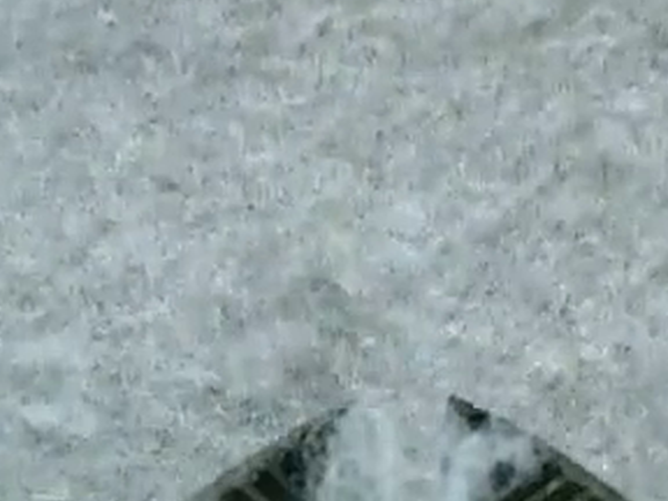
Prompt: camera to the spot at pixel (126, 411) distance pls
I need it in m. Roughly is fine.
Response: about 0.19m

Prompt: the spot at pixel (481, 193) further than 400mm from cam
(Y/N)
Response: N

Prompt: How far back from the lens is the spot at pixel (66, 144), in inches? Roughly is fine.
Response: about 8in

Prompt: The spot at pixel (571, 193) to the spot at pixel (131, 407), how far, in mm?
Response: about 90mm

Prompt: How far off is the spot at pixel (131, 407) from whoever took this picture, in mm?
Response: about 191mm

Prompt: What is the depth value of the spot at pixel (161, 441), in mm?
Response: about 187mm

